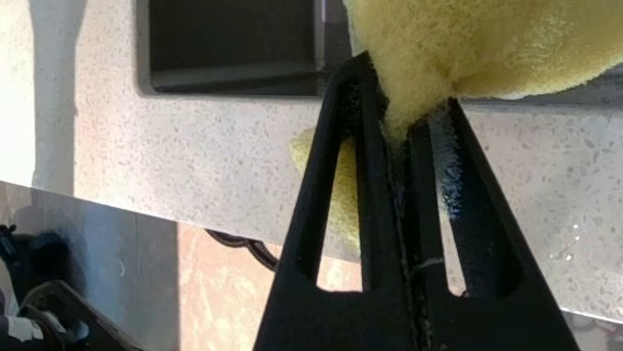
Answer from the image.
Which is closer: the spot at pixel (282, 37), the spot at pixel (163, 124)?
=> The spot at pixel (163, 124).
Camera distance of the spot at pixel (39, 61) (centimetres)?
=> 72.2 centimeters.
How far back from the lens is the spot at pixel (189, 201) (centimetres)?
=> 57.2 centimeters.
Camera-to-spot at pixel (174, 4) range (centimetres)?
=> 59.4 centimeters.
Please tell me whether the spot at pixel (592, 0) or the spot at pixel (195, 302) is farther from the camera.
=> The spot at pixel (195, 302).
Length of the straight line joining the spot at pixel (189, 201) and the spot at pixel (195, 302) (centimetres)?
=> 164.4 centimeters.
